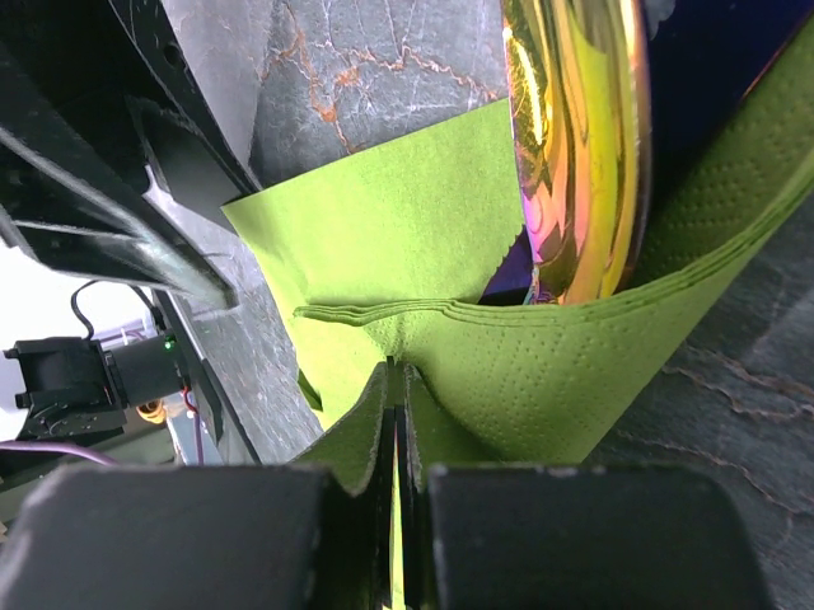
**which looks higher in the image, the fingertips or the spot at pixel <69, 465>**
The fingertips

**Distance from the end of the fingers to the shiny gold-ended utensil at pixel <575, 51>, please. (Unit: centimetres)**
Around 10.2 cm

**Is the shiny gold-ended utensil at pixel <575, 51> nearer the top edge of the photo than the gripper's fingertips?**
Yes

